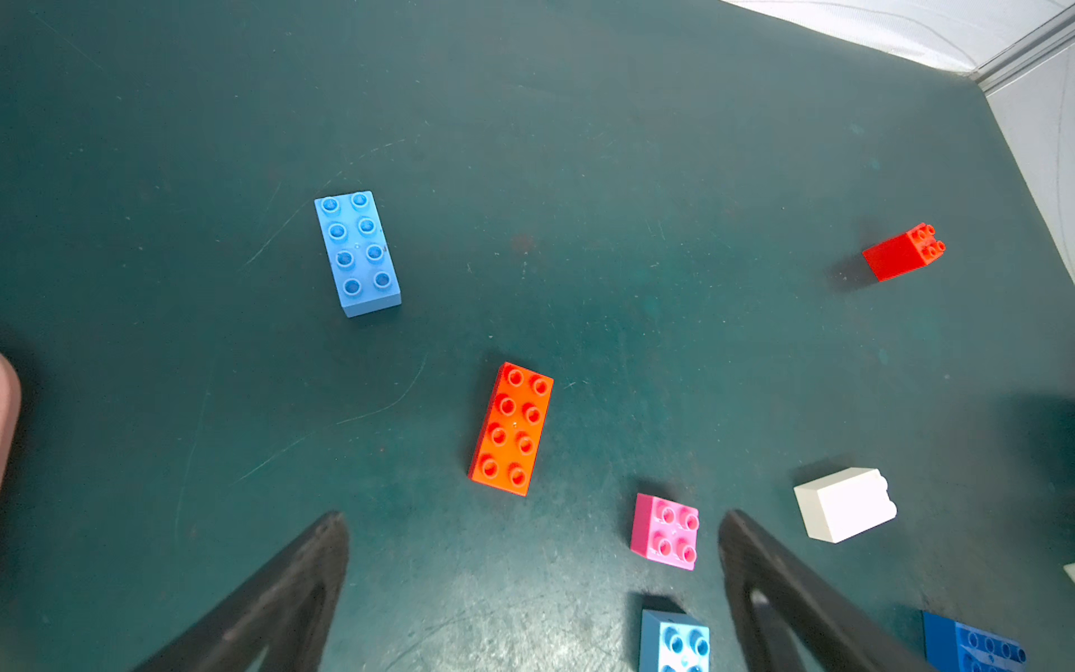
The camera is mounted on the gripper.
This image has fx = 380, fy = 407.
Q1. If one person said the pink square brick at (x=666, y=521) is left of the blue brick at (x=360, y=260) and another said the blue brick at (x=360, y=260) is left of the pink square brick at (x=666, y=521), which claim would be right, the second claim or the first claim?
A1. the second claim

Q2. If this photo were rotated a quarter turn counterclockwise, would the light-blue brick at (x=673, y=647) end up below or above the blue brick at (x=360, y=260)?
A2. above

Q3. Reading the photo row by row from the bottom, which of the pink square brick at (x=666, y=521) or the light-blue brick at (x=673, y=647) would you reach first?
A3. the light-blue brick

